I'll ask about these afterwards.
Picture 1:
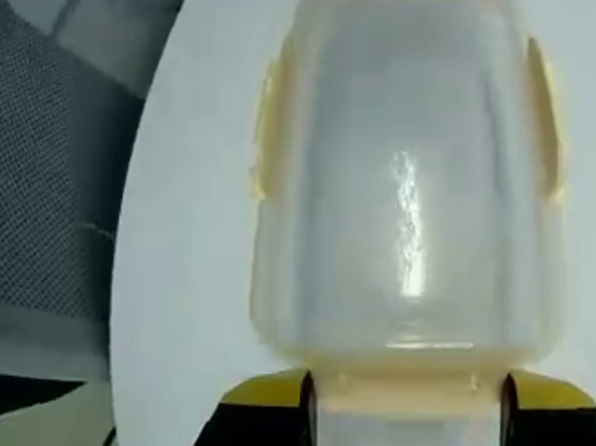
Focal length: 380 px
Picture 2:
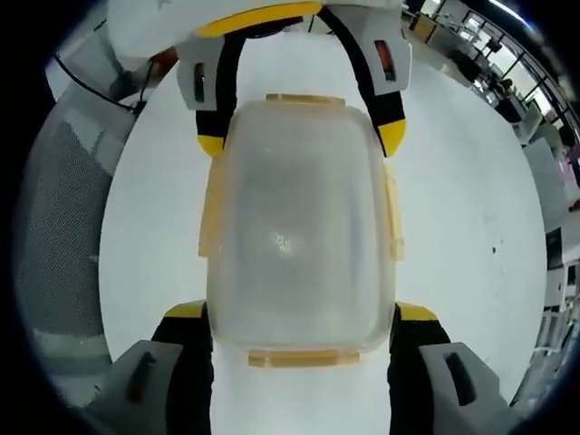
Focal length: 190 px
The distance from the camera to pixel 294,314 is 95 mm.
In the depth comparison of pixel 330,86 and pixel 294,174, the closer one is pixel 294,174.
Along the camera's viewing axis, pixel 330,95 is 225 mm out.
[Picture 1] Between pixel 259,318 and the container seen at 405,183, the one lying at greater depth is pixel 259,318.
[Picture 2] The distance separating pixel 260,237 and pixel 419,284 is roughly 177 mm.
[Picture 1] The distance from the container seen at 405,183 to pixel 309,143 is 50 mm.
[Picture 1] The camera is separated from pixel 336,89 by 185 mm.
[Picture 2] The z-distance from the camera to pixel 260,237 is 106 mm.
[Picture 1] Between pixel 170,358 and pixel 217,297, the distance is 50 mm.
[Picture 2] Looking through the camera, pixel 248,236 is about 106 mm away.
